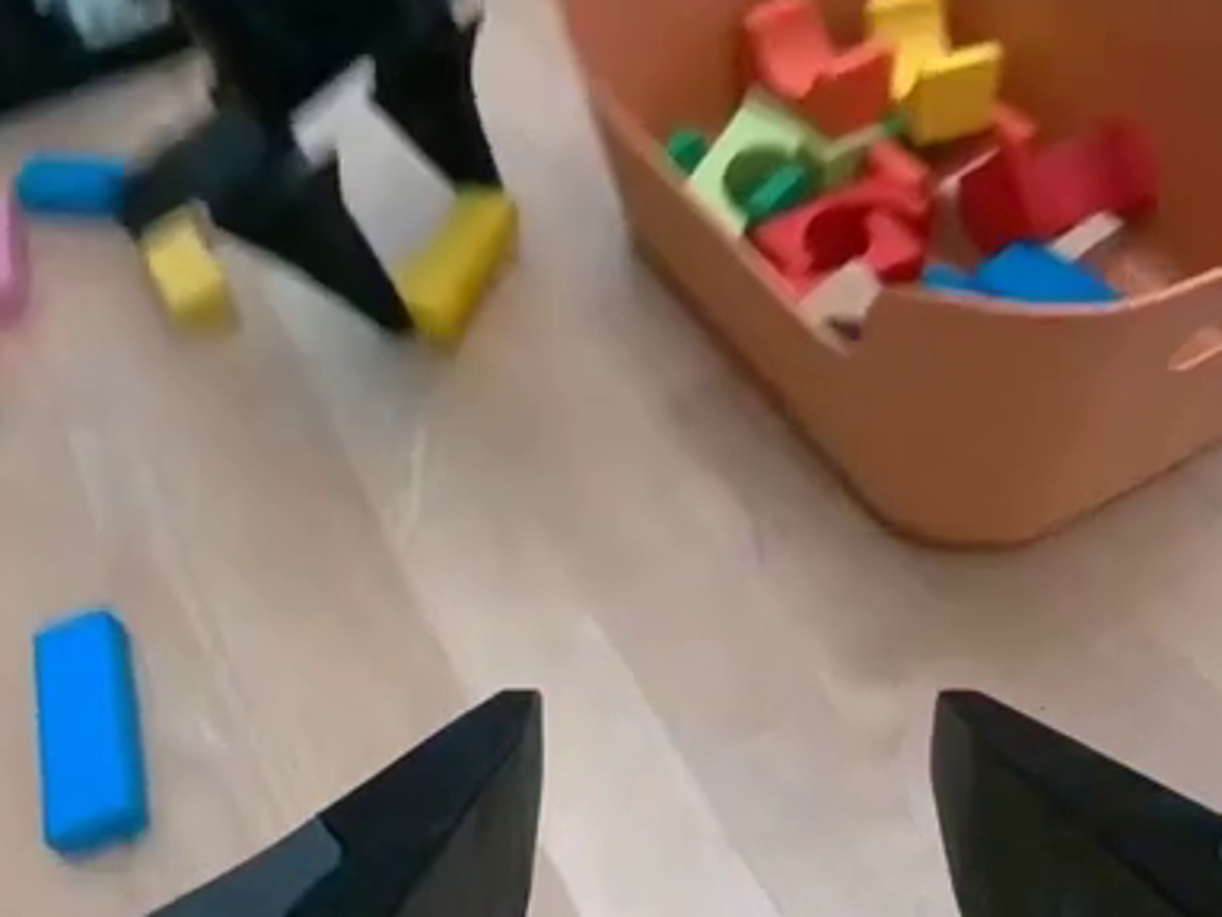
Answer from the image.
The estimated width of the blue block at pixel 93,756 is twenty-eight millimetres.
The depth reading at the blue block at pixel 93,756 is three hundred two millimetres.
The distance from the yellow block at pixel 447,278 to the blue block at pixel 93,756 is two hundred nine millimetres.
